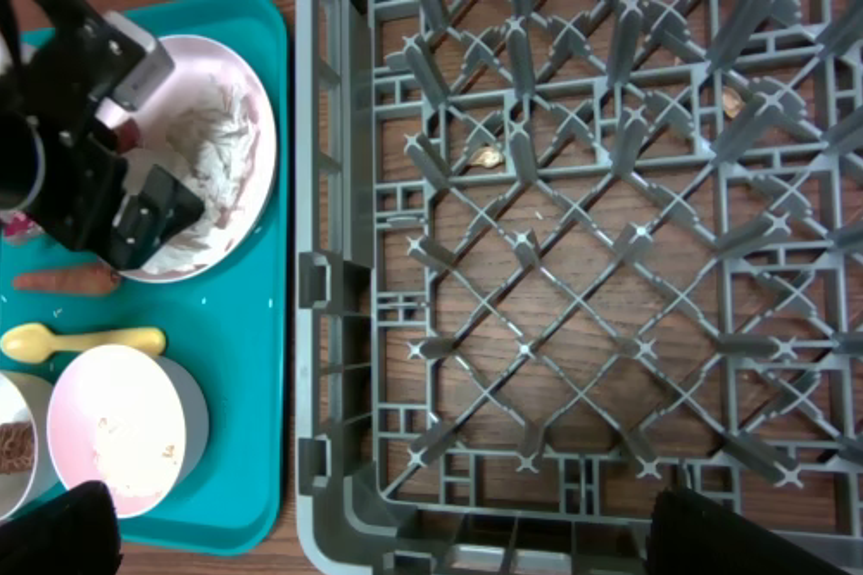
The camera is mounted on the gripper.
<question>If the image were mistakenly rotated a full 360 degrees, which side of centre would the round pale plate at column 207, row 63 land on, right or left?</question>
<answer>left</answer>
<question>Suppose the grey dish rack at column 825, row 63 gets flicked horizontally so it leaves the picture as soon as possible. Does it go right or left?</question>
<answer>right</answer>
